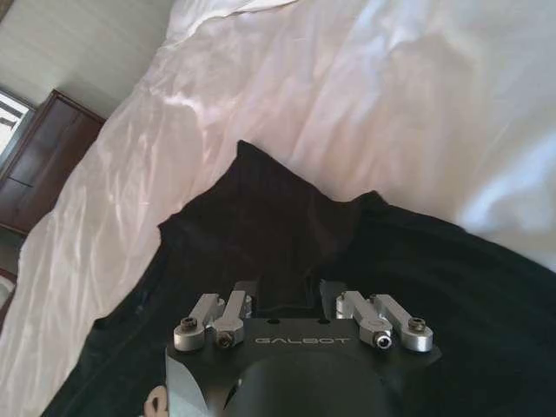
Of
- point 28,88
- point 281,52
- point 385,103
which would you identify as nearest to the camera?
point 385,103

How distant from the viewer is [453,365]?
178 mm

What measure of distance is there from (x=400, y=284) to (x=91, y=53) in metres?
3.497

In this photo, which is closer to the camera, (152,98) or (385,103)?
(385,103)

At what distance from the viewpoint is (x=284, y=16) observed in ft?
1.813

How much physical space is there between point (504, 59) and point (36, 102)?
11.535 feet

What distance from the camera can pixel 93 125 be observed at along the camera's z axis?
270.7 centimetres

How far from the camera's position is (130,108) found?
4.031ft

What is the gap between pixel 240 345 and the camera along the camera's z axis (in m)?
0.121

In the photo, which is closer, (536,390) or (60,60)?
(536,390)

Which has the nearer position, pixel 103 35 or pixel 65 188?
pixel 65 188

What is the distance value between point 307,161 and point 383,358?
25.4 cm

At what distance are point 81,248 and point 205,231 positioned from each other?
50.4cm

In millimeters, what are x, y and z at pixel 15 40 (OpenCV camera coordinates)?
(-2054, -1353, 2677)

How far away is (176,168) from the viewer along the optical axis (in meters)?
0.591

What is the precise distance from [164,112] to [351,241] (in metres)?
0.720

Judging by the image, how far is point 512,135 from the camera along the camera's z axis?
20.2cm

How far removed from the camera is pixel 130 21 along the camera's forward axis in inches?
117.89

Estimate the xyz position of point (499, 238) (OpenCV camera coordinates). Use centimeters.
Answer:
(12.5, 1.5, 18.8)

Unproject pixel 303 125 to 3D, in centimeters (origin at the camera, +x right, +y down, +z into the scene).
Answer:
(3.2, -9.3, 37.1)

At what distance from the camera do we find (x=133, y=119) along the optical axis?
1.089 meters

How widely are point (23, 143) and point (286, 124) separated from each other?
287.8 cm

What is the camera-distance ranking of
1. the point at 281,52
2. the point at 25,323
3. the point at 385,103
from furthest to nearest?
the point at 25,323 → the point at 281,52 → the point at 385,103
